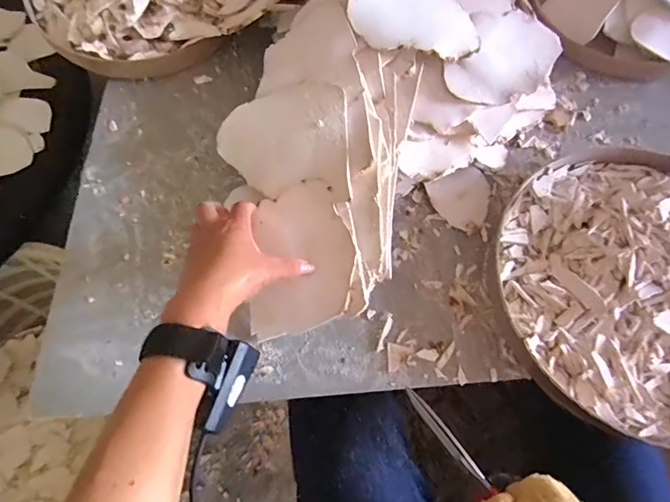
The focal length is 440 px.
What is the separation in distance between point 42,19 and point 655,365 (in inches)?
34.12

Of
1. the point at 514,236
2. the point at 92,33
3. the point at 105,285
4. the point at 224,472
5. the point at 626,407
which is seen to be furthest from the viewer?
the point at 224,472

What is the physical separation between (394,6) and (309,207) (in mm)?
258

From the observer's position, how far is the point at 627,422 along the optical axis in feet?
1.316

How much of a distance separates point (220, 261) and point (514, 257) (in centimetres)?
30.4

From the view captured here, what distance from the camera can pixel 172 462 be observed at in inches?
11.93

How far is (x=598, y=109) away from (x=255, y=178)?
17.76 inches

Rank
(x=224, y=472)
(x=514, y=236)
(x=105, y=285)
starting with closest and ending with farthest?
(x=514, y=236), (x=105, y=285), (x=224, y=472)

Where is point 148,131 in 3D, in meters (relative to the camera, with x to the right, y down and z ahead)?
(-0.250, -0.164, 0.594)

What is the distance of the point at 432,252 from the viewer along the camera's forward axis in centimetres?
50.4

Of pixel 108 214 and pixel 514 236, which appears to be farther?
pixel 108 214

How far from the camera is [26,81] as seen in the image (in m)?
0.938

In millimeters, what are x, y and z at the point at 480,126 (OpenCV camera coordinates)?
(164, -141, 470)

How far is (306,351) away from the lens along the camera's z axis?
476 mm

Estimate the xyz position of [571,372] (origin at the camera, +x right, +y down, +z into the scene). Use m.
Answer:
(0.230, 0.115, 0.423)

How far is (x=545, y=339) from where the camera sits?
0.432 meters

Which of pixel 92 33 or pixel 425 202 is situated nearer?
pixel 425 202

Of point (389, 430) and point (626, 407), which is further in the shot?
point (389, 430)

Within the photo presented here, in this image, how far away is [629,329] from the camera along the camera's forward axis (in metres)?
0.413

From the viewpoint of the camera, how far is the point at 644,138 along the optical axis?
52.9cm

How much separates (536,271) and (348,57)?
31.1cm

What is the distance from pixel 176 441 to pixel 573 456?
732 mm

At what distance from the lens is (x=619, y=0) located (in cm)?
53.9
